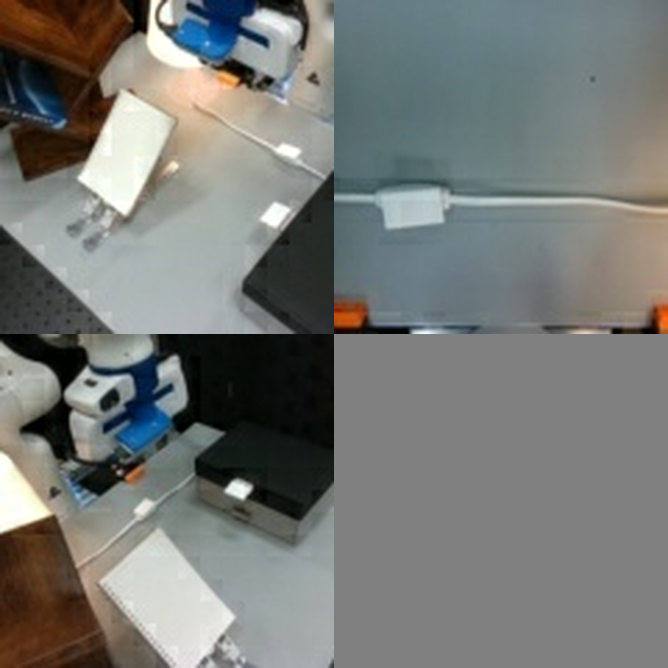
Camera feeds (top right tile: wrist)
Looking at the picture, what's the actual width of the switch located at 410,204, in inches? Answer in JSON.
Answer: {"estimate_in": 1.4}
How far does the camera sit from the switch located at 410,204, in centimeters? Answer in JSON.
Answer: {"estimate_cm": 31.9}
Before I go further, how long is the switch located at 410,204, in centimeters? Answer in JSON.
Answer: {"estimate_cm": 5.0}
